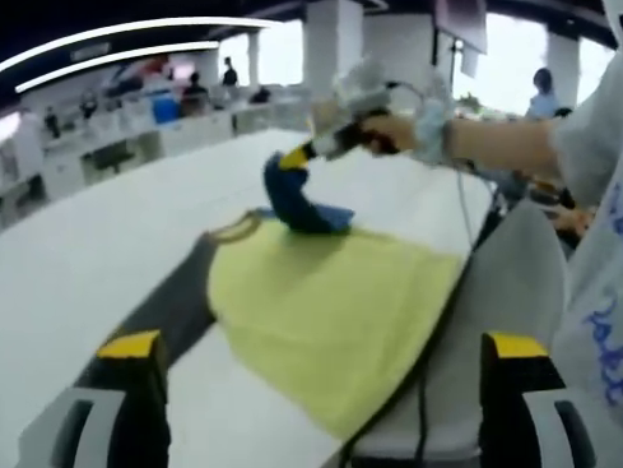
The camera depth at point <484, 156> is 0.30 metres.
Along the camera's viewing axis, point <537, 143> is 0.25 metres out.
Seen from the camera, of point <148, 154> and point <524, 142> the further one is point <148, 154>.
In this image, the depth of point <409, 97> is roughly 4.26 metres.
Relative to the camera, point <367, 49> sits at a depth of 4.33 metres.
The distance from the camera to point <237, 227> is 0.56 metres.
